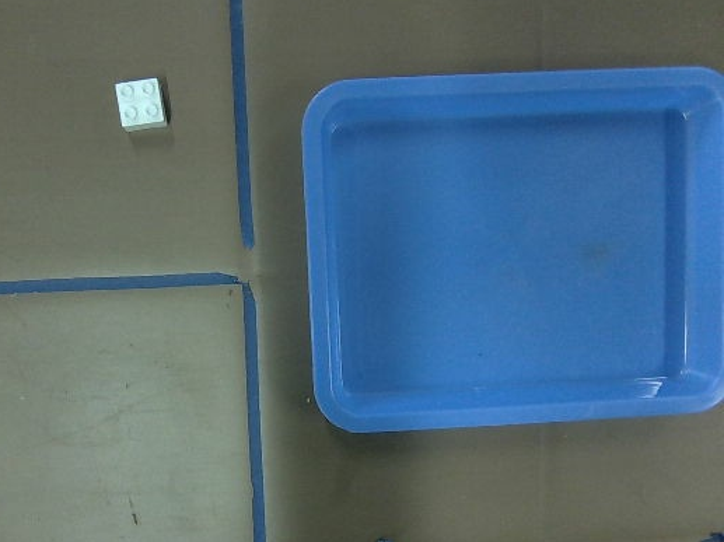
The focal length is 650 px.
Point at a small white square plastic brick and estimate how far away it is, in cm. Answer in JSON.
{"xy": [140, 100], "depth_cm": 49.2}
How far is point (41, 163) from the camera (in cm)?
50.8
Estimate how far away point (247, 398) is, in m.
0.530
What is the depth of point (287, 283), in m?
0.522
